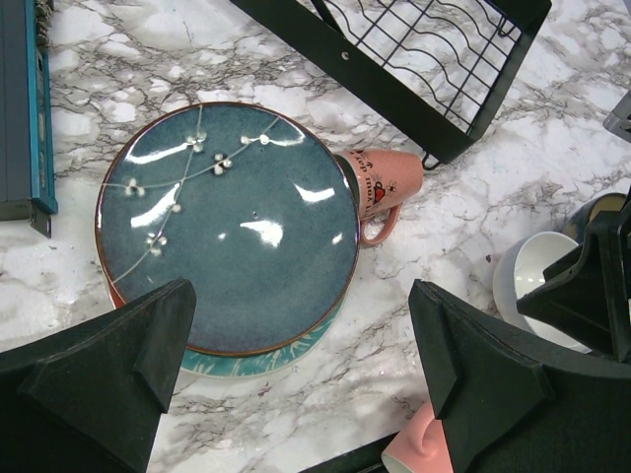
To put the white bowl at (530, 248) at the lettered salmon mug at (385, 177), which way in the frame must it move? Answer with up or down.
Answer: up
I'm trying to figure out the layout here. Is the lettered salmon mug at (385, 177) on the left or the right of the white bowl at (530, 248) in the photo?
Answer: left
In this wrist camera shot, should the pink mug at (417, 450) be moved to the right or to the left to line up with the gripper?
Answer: left
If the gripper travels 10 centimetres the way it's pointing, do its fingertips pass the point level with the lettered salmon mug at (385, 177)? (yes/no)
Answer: no
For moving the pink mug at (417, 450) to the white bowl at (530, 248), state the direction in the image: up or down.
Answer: up
